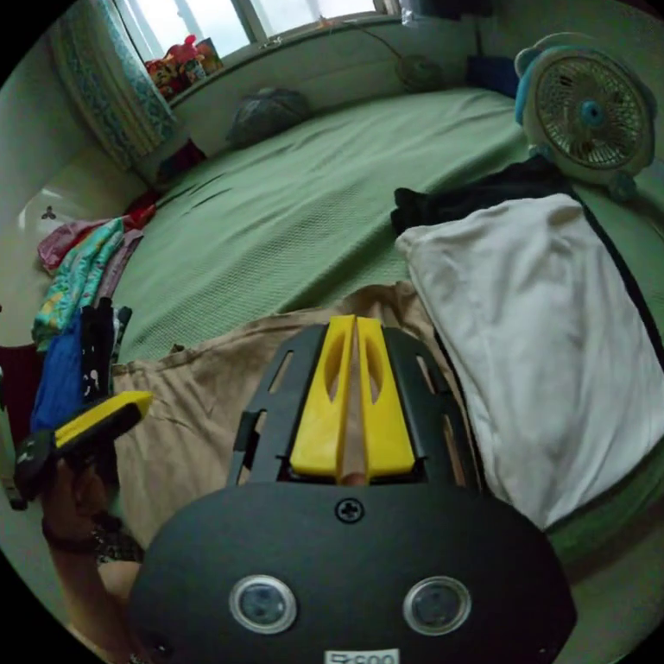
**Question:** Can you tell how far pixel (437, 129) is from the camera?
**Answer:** 531 mm

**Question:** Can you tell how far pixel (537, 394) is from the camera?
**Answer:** 153 mm

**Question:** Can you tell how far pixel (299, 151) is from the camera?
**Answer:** 747 mm

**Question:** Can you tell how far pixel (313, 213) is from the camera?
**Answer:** 449 mm

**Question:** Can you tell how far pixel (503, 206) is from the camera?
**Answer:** 242 mm

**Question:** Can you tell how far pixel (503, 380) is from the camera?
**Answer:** 171 mm

